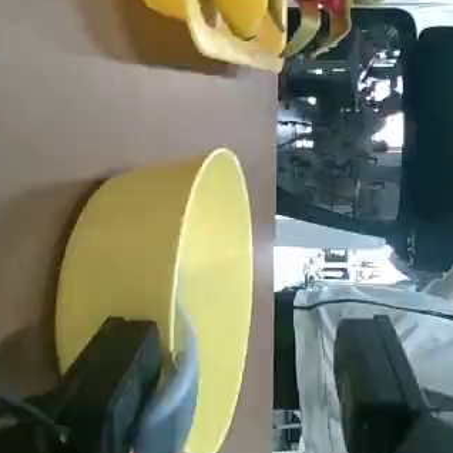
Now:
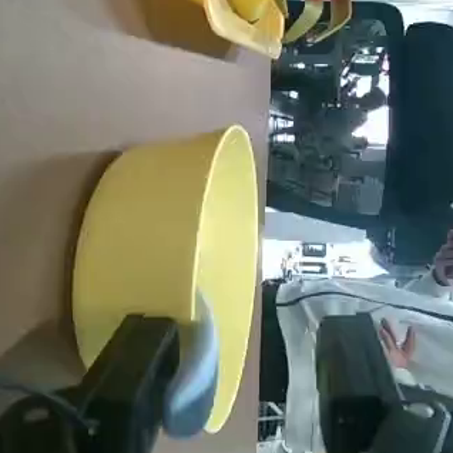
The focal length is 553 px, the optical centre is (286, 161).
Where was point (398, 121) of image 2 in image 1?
[411, 127]
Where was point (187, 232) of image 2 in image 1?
[163, 262]
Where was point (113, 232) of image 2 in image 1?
[93, 262]
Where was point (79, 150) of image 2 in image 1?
[60, 179]
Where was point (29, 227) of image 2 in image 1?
[5, 260]
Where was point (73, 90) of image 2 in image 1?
[52, 120]
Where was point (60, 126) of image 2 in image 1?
[39, 156]
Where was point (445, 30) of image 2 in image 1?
out of view
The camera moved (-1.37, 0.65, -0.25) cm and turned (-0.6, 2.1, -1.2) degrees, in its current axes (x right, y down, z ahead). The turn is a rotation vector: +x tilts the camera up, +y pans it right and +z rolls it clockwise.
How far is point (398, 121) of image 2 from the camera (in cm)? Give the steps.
Same point in image 1: (411, 127)
Lens distortion: small
With the camera's turn undone = (411, 127) rotated by (0.6, -2.1, 1.2) degrees = (391, 124)
Shift in x = 391 - 398 = -7 px, too small to triangulate
Depth: about 118.1 cm
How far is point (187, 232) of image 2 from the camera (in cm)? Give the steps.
Same point in image 1: (163, 262)
Lens distortion: small
With the camera's turn undone = (163, 262) rotated by (0.6, -2.1, 1.2) degrees = (140, 254)
Shift in x = 140 - 187 = -47 px
Pixels from centre = 140 - 286 = -146 px
Depth = (focal length * move right - pixels from centre * move ahead) / shift = (553 * (-1.37) - (-146) * (-0.25)) / (-47) = (-757.61 - 36.5) / (-47) = -794.11 / (-47) = 16.9 cm
